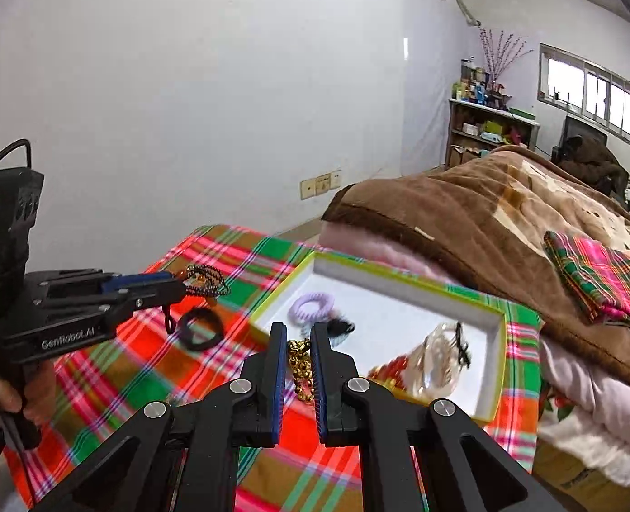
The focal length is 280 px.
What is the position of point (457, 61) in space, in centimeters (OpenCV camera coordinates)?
(120.2, -158.5, 164.1)

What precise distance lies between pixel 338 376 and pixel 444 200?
1.790ft

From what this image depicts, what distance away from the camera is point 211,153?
888 mm

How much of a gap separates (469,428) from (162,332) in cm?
35.2

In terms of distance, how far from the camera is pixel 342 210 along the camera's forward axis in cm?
54.8

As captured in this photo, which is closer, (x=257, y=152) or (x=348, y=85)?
(x=257, y=152)

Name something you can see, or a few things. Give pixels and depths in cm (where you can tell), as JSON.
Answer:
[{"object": "ornament", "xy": [205, 278], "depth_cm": 21.2}, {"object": "purple coil tie", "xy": [314, 306]}, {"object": "black hair band", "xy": [201, 328]}, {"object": "gold bead chain", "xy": [301, 367]}, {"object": "yellow-green box", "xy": [495, 367], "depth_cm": 24.4}]

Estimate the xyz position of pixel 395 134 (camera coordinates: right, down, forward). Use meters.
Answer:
(0.486, -0.725, 1.503)

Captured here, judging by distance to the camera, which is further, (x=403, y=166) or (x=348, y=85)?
(x=403, y=166)

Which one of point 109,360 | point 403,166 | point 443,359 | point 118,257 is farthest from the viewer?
point 403,166

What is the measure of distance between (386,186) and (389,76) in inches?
44.34

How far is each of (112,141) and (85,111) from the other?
147mm

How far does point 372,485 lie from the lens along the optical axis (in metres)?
0.043

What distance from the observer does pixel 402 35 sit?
1176mm

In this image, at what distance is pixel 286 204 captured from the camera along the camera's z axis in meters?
1.221

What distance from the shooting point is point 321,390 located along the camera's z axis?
79 millimetres

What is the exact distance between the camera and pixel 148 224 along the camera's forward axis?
83.7cm

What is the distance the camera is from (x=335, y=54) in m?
1.004
